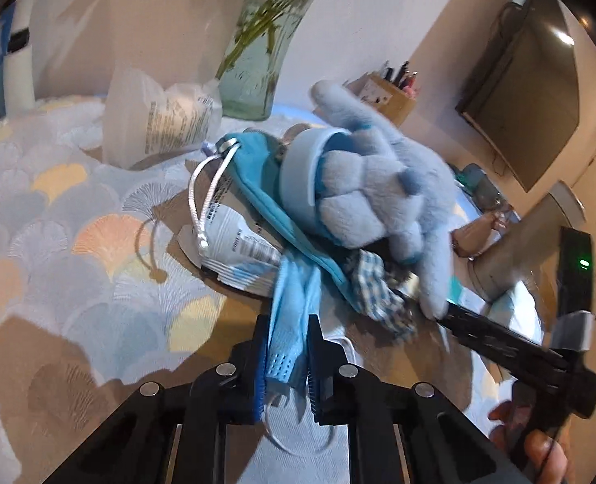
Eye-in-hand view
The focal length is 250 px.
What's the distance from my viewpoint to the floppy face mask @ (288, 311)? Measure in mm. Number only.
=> 110
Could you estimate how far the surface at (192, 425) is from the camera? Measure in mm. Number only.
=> 48
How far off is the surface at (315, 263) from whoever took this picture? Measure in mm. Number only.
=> 133
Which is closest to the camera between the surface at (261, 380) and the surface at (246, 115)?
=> surface at (261, 380)
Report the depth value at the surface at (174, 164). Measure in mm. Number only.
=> 187
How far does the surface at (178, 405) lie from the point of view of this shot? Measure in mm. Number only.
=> 58
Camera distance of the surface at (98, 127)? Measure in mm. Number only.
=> 178
